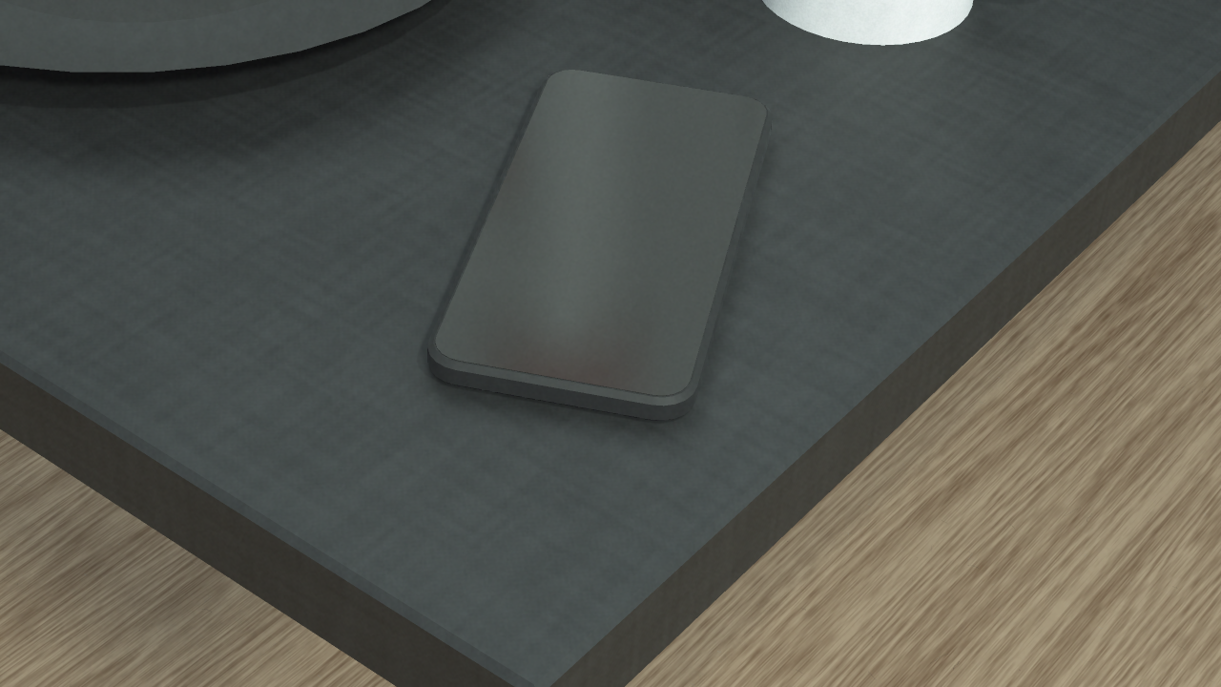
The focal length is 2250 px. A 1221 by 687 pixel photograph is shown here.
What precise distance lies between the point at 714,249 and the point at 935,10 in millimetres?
151

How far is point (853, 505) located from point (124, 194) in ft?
3.170

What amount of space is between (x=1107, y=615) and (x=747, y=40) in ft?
2.786

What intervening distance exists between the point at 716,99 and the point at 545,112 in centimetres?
5.3

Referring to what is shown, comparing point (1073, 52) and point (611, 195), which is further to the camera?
point (1073, 52)

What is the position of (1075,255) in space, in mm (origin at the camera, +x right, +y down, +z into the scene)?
(143, -27, 691)

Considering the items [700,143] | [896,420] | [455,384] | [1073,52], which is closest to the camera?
[455,384]

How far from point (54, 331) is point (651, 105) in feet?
0.634

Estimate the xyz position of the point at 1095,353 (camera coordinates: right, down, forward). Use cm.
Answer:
(36.5, 0.8, 169.1)

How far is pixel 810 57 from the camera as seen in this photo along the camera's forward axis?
72.2 cm

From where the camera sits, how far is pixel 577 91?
0.685m

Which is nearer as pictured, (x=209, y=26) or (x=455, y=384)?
(x=455, y=384)

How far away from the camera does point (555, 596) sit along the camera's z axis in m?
0.531

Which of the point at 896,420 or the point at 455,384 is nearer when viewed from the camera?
the point at 455,384

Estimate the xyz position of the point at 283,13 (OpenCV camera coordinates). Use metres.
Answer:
(-0.103, -0.104, 0.708)

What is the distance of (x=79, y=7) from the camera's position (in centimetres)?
71.5

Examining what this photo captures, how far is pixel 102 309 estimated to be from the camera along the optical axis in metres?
0.605

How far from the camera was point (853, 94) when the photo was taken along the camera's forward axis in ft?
2.317

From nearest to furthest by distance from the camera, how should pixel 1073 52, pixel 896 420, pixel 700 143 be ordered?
pixel 896 420, pixel 700 143, pixel 1073 52

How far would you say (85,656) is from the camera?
1.406 meters

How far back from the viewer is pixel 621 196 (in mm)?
643

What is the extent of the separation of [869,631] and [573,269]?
0.885 meters

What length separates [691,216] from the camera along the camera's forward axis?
2.092ft
